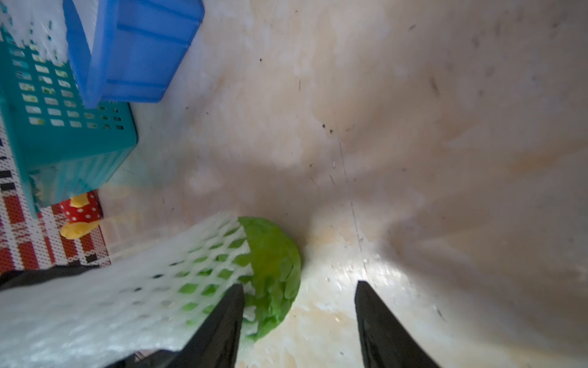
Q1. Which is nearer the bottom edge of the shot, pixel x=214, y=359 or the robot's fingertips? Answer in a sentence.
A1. Pixel x=214, y=359 is nearer the bottom of the shot than the robot's fingertips.

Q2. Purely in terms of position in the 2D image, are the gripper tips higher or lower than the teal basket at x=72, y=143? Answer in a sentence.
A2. In the 2D image, the gripper tips appear lower than the teal basket at x=72, y=143.

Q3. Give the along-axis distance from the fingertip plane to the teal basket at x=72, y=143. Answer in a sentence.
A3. The forward offset of the teal basket at x=72, y=143 from the gripper's fingertips along the gripper's pointing direction is 0.150 meters.

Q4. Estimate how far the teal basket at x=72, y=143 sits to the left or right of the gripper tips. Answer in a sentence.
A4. The TCP must translate sideways to align with the teal basket at x=72, y=143, by 0.243 meters to the left.

